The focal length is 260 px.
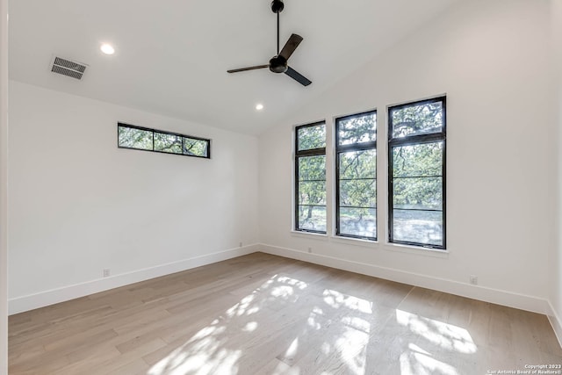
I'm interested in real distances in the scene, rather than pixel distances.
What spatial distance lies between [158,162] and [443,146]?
444 centimetres

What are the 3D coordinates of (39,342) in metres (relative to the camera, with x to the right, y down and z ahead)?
(-2.29, 1.47, 2.42)

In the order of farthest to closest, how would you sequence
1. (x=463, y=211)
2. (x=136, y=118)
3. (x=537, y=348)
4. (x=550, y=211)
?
(x=136, y=118) > (x=463, y=211) > (x=550, y=211) > (x=537, y=348)

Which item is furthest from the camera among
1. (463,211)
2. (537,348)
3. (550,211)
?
(463,211)

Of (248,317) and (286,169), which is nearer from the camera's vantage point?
(248,317)

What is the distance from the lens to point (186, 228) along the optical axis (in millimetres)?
4695

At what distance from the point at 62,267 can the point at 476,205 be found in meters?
5.45

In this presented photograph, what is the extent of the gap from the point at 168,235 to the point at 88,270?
1.18 m

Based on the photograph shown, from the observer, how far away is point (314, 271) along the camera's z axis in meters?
4.48

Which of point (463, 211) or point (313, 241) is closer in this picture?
point (463, 211)

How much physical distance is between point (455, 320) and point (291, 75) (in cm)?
346

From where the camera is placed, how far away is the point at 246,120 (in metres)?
5.25

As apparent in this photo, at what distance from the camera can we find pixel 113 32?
277 cm

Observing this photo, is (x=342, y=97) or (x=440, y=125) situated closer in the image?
(x=440, y=125)

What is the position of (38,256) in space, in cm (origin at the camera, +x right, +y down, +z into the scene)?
(-299, 85, 316)

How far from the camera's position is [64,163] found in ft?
11.0

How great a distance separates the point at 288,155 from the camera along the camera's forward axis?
549 centimetres

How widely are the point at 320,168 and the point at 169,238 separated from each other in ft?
10.1

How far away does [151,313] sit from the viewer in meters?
3.01

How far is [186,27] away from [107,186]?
2.45m

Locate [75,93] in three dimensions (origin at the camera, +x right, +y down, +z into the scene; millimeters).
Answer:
(-2746, -1258, 3432)

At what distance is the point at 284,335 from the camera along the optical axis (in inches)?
99.4

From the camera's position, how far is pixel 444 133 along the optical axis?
3.63 metres
